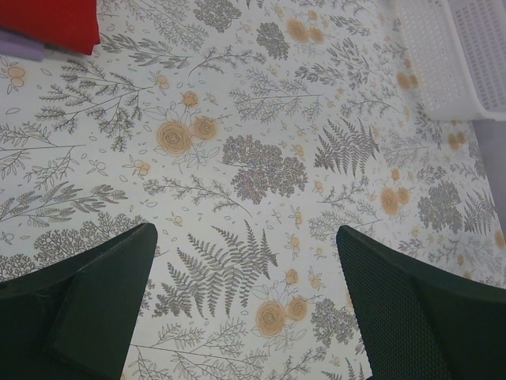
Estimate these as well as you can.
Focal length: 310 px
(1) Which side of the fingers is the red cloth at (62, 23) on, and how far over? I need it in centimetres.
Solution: My estimate is 17.0 centimetres left.
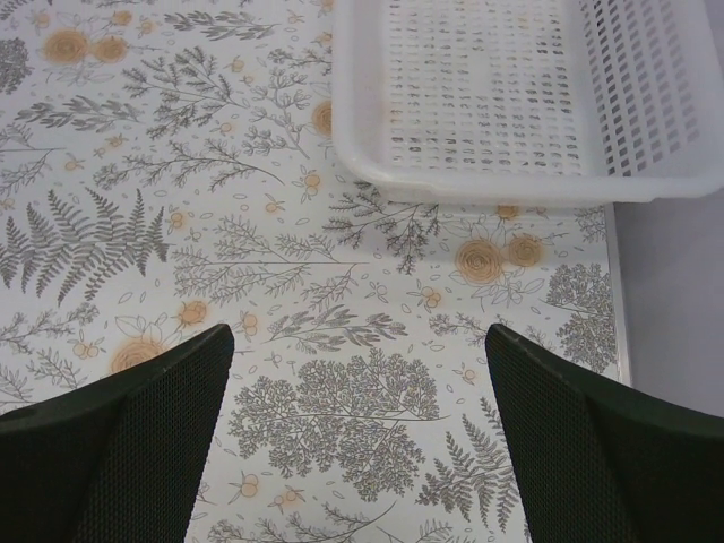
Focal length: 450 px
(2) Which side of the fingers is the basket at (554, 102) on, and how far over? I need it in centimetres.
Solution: My estimate is 18.2 centimetres right.
